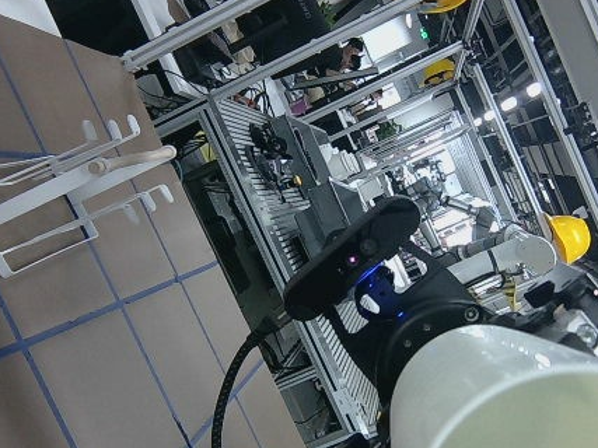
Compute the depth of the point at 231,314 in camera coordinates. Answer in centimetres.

139.0

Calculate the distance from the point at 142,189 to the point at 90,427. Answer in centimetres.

54.4

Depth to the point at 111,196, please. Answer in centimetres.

112.4

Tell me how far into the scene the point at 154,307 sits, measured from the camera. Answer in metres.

1.082

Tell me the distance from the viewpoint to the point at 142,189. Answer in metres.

1.239

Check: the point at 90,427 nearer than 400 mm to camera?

No.

